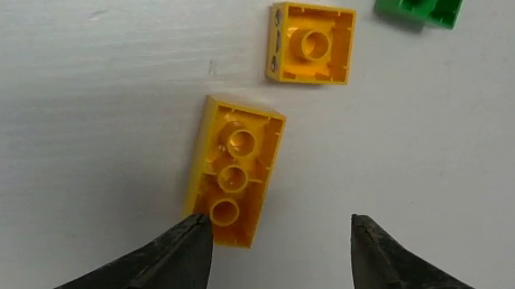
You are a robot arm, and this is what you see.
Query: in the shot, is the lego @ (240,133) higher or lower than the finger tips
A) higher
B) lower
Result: A) higher
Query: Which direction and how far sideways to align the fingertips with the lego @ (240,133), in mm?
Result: left by 19mm
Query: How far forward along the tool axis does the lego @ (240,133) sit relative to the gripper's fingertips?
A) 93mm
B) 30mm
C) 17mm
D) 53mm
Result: D) 53mm
